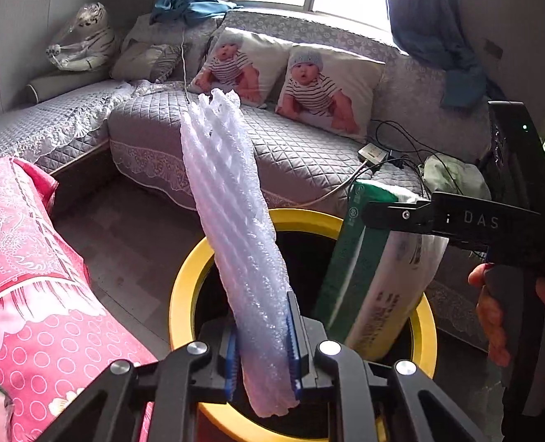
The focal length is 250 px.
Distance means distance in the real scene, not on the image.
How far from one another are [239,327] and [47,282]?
216mm

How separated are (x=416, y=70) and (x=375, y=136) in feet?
1.341

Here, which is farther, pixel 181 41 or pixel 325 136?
pixel 181 41

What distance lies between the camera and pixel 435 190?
0.687 meters

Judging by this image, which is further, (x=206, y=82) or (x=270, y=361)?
(x=206, y=82)

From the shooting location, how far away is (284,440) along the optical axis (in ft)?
0.417

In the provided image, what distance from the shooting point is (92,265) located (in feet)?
2.471

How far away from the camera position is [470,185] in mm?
642

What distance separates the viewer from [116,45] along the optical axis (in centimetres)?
120.4

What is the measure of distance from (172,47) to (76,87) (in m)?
0.661

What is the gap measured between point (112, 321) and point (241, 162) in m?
0.236

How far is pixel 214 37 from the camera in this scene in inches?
43.05

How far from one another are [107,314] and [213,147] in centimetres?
23.4

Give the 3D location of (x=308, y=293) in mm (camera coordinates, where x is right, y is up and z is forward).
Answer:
(51, -101, 347)

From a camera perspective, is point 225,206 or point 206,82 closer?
point 225,206

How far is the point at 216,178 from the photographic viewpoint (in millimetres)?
99

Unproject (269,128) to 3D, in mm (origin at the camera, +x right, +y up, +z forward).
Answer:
(-8, 306, 799)

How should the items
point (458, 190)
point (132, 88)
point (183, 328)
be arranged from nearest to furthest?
point (183, 328) < point (458, 190) < point (132, 88)

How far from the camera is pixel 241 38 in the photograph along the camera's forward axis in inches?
37.22

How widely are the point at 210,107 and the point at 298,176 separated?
53.2 cm

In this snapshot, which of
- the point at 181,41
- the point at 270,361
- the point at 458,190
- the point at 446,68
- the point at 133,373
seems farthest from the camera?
the point at 181,41

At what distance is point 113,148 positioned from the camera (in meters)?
0.858

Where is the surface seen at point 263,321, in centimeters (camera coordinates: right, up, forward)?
(-0.3, -3.6, 8.6)
